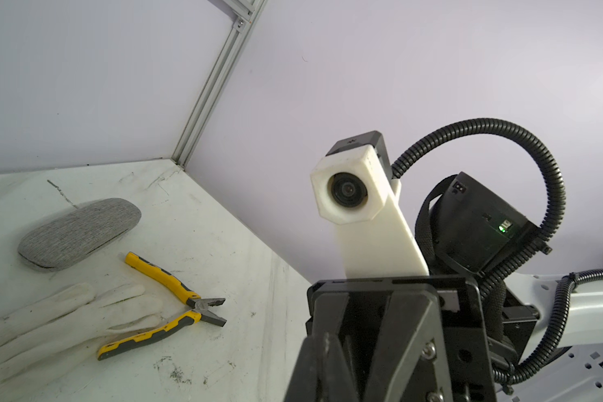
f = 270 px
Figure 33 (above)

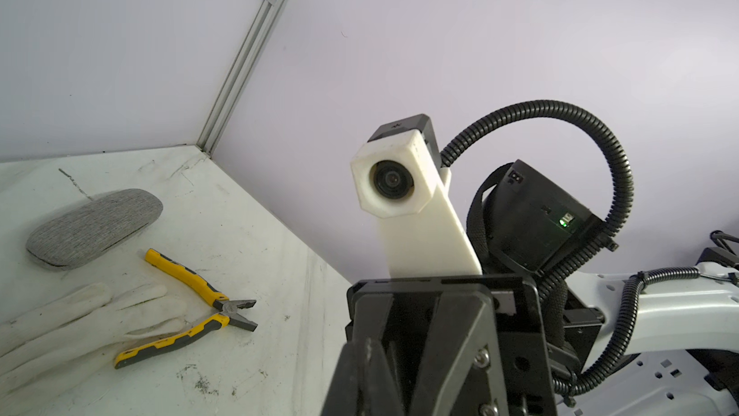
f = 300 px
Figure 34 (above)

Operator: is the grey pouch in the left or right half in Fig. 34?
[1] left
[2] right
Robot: [1]
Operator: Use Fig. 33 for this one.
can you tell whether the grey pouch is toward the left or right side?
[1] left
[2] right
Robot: [1]
